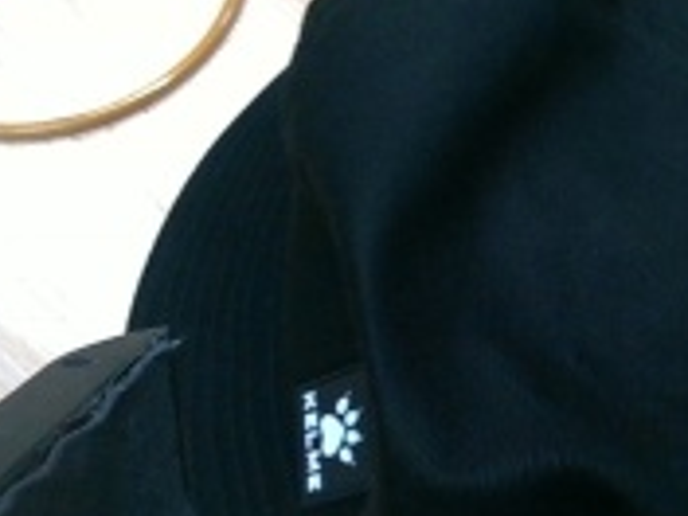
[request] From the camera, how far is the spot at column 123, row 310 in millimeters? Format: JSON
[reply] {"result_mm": 304}
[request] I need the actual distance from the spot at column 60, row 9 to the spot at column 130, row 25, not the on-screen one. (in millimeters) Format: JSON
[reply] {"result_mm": 27}
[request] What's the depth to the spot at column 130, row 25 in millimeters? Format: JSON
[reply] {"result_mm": 346}
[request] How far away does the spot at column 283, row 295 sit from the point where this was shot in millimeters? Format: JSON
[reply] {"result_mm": 291}
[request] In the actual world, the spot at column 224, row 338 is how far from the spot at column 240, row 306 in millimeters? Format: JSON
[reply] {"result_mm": 12}
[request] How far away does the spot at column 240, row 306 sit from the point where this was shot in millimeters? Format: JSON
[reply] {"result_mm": 297}
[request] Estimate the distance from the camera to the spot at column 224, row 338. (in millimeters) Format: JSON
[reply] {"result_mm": 293}
